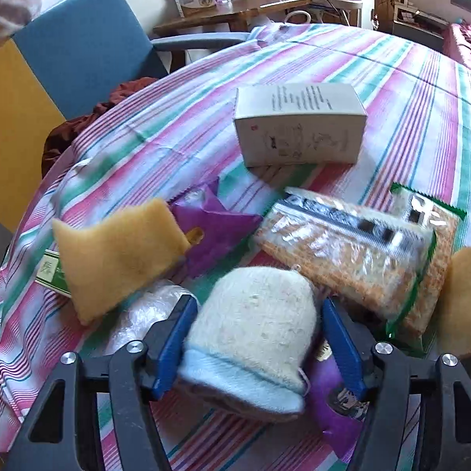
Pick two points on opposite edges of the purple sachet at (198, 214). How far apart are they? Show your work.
Actual size ≈ 4.9 cm
Edges: (180, 194), (229, 251)
Apparent size = √((229 − 180)² + (251 − 194)²) = 75 px
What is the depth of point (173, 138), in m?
0.23
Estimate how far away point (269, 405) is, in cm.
7.3
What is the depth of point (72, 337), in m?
0.14
